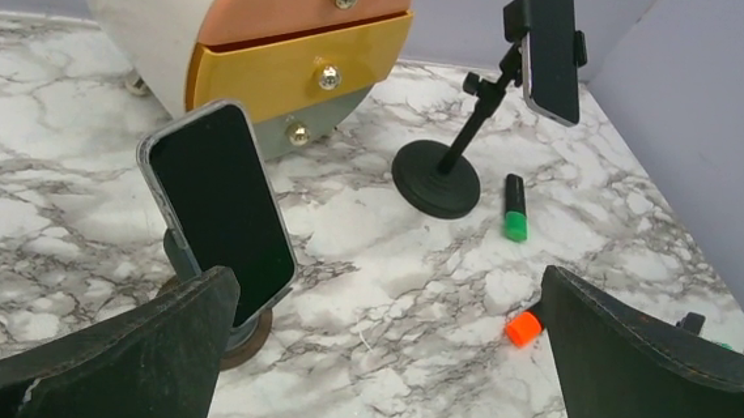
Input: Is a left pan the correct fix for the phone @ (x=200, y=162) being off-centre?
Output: Yes
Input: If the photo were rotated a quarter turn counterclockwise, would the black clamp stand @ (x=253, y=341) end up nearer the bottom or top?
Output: Bottom
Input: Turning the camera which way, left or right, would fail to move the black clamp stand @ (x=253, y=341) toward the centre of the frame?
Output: Right
